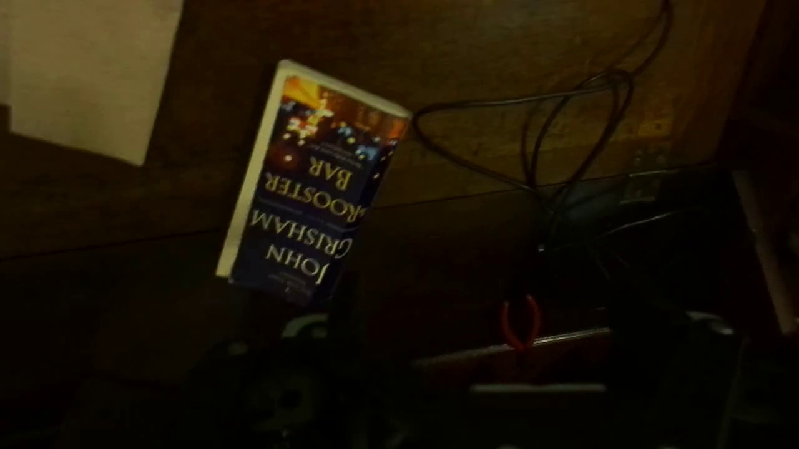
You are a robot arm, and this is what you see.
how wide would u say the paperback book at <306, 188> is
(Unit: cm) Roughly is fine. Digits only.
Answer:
10
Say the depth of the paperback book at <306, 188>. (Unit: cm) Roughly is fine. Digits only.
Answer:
36
